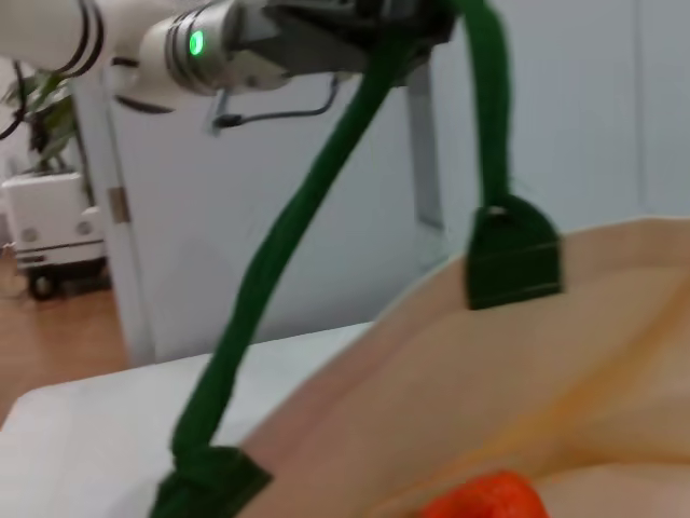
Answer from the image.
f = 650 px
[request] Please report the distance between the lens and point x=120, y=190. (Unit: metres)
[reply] 0.700 m
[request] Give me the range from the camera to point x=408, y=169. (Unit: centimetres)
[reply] 78.1 cm
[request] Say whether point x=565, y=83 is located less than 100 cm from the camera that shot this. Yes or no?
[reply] yes
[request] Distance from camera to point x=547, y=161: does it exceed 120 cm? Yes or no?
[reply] no
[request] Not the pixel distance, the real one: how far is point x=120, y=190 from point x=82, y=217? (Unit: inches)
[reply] 77.9 in
